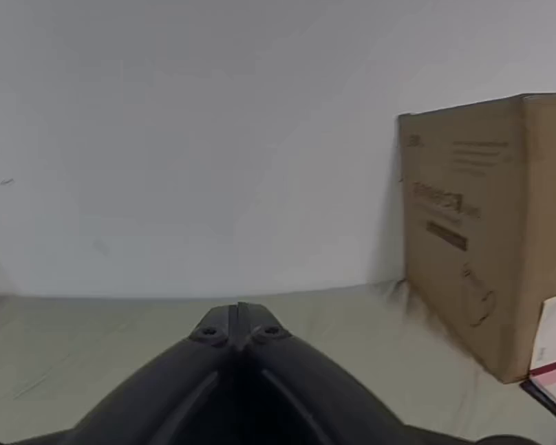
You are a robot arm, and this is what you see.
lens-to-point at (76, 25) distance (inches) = 39.2
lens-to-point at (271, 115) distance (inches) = 42.8
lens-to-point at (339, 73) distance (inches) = 42.3
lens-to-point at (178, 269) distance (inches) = 45.7
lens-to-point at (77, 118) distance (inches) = 41.6
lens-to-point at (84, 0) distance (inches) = 38.6
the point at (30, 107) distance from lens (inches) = 40.9
